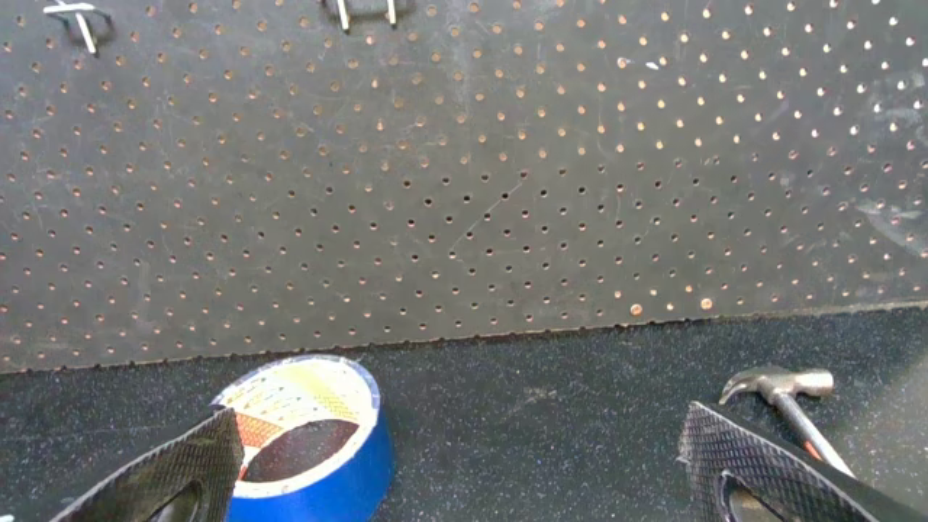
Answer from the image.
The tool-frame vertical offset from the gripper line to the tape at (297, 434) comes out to 154 millimetres down.
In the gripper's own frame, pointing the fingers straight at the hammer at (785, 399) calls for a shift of 183 millimetres right and 122 millimetres down.
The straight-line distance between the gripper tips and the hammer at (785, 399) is 256 millimetres.
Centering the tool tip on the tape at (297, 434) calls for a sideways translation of 102 millimetres left.
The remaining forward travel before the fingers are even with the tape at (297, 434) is 130 millimetres.
